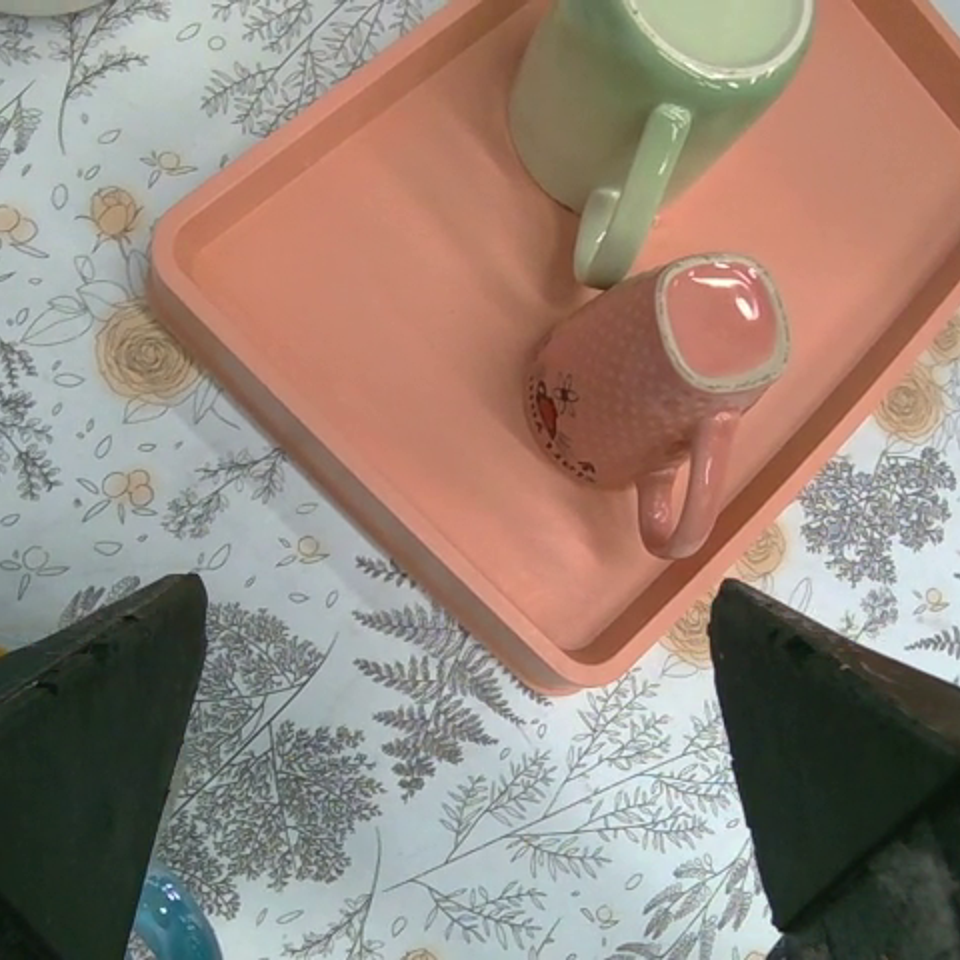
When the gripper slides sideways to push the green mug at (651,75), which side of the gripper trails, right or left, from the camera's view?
left
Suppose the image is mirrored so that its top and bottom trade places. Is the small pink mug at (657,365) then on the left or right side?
right
